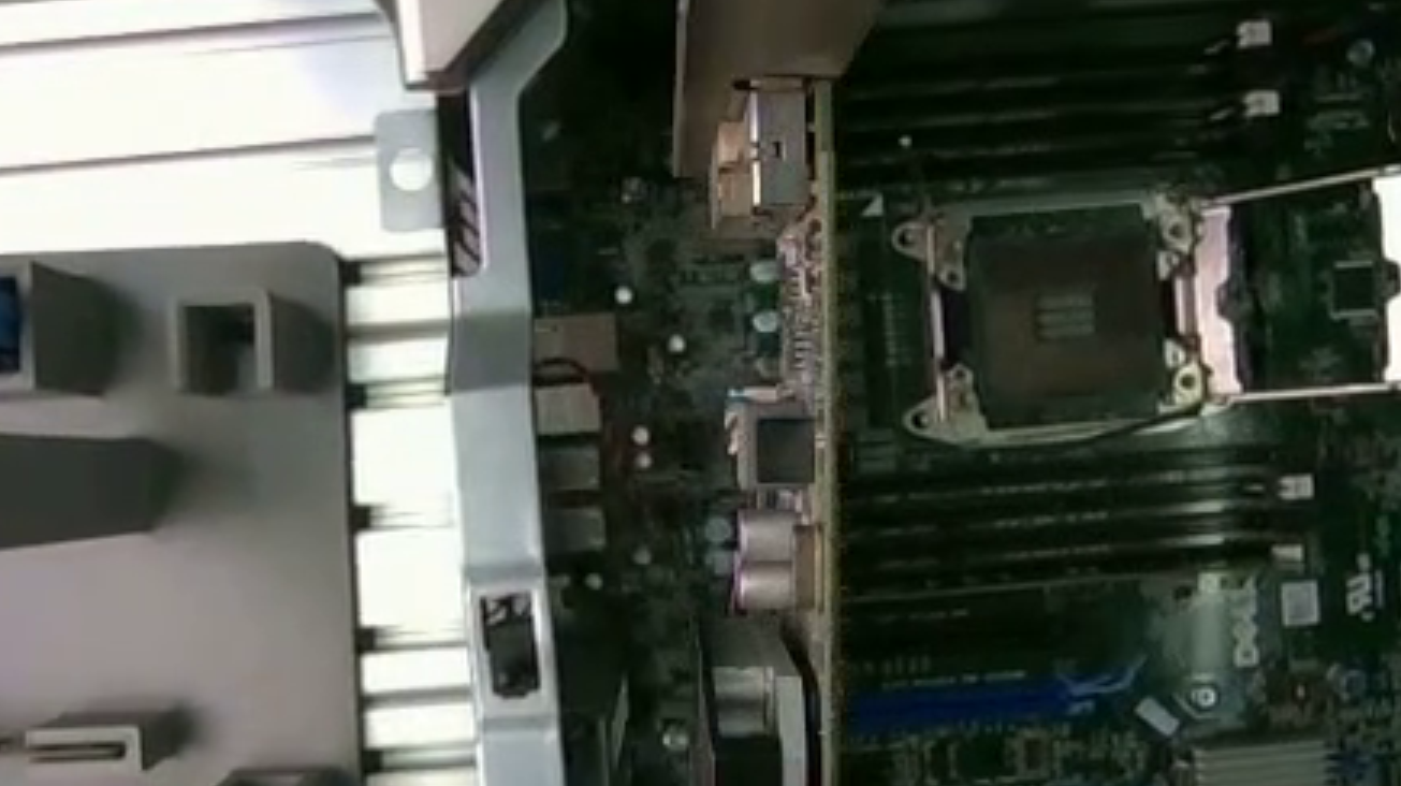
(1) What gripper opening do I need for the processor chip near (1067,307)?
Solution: 5.9 cm
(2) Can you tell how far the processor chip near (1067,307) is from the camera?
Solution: 38.9 cm
